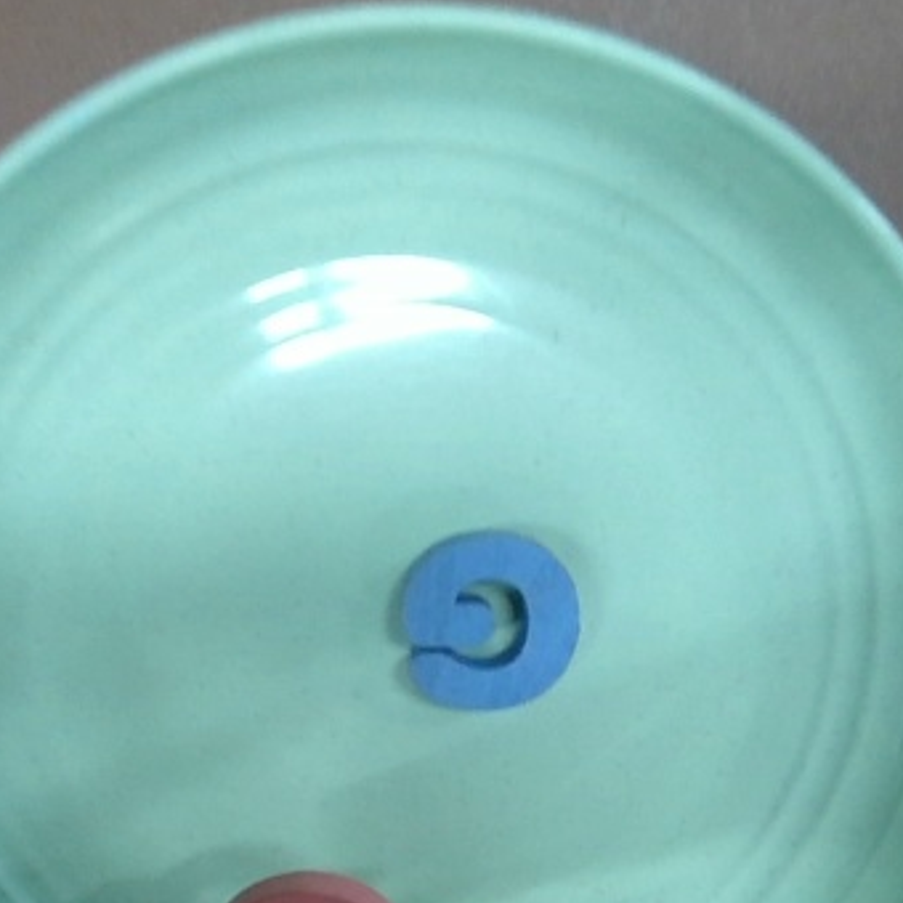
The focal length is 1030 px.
* **gripper opening for the blue curled letter at pixel (447,614):** 3.0 centimetres
* **the blue curled letter at pixel (447,614) depth estimate:** 17.7 centimetres
* **viewer distance to the mint green plate at pixel (346,290):** 17.1 centimetres
